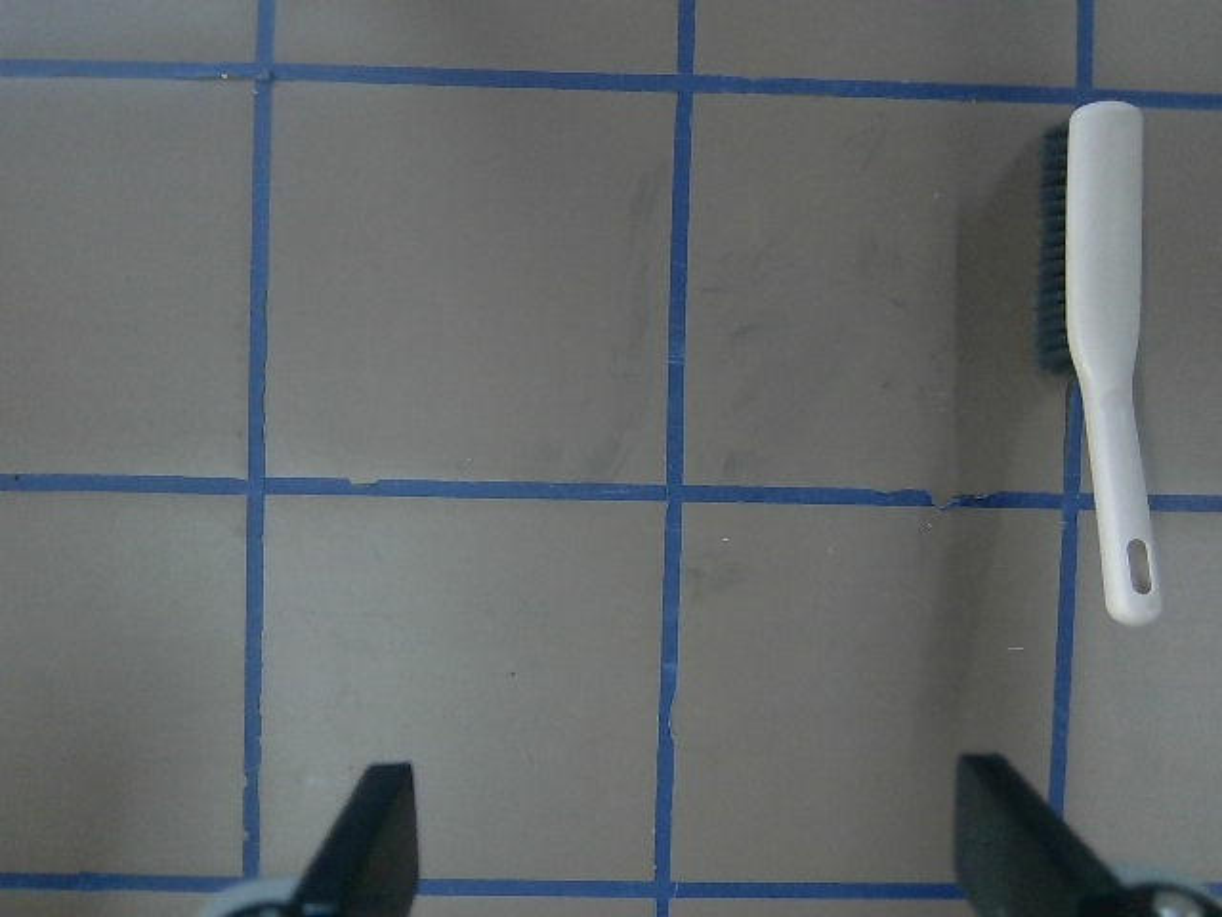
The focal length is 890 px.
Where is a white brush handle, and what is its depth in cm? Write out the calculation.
Pixel: (1104, 128)
Edges: (1099, 104), (1120, 621)
Size in the image = √((1120 − 1099)² + (621 − 104)²) = 517 px
True size ≈ 26.8 cm
Depth = focal length × true size ÷ size in the image = 890 × 26.8 ÷ 517 = 46.1 cm
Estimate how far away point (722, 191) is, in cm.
51.0
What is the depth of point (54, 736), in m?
0.52
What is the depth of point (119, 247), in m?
0.50
